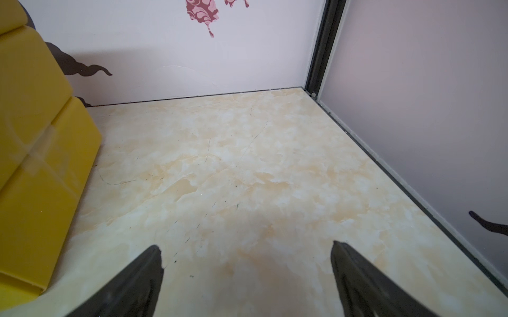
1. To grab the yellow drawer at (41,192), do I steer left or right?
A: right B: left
B
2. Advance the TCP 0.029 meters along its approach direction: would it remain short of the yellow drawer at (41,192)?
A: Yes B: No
A
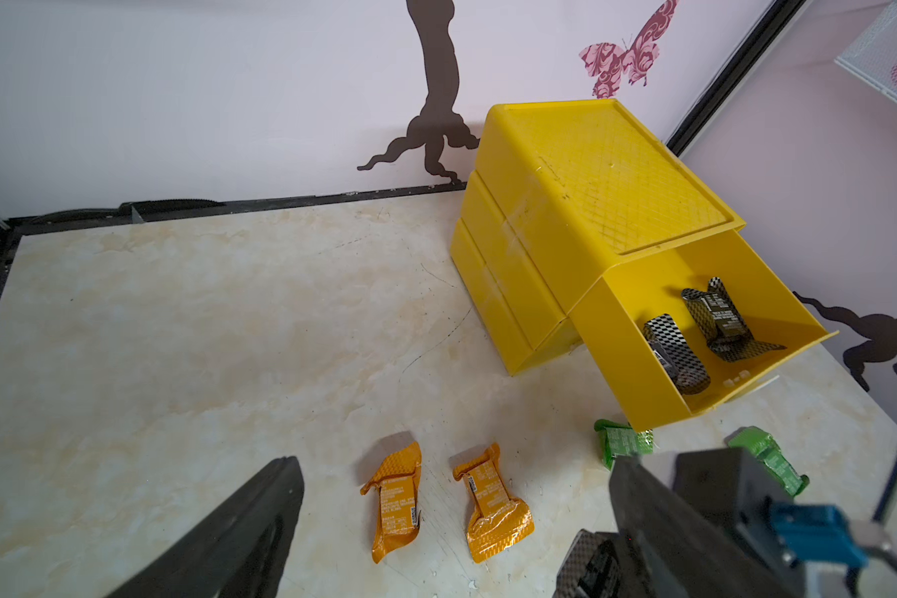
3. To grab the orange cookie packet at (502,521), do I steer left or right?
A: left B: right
B
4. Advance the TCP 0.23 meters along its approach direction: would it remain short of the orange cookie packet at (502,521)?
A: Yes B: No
B
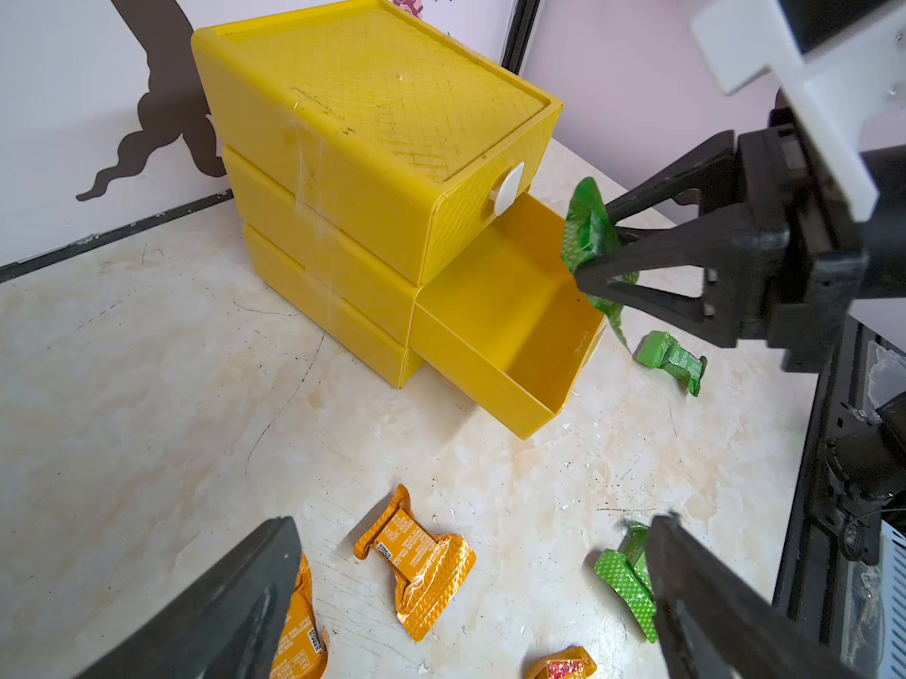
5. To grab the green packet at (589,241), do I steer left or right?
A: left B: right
B
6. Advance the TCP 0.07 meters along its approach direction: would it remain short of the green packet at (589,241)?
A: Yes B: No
A
